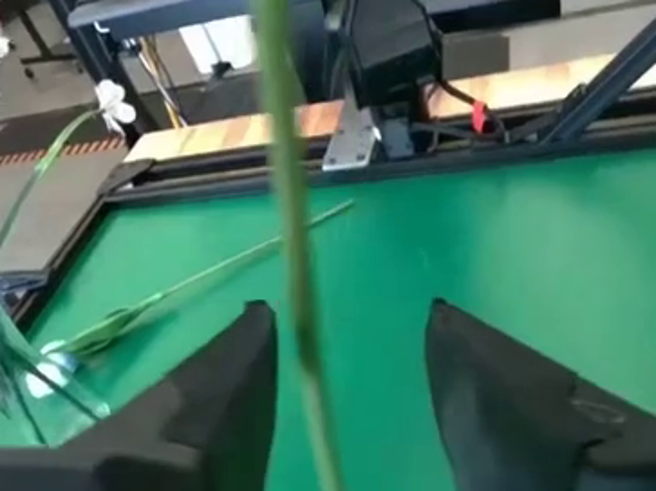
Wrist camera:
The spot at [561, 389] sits 73 mm from the camera.
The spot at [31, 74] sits 3916 mm from the camera.
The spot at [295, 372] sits 433 mm from the camera.
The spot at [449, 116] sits 596 mm from the camera.
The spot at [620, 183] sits 490 mm from the camera.
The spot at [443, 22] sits 735 mm from the camera.
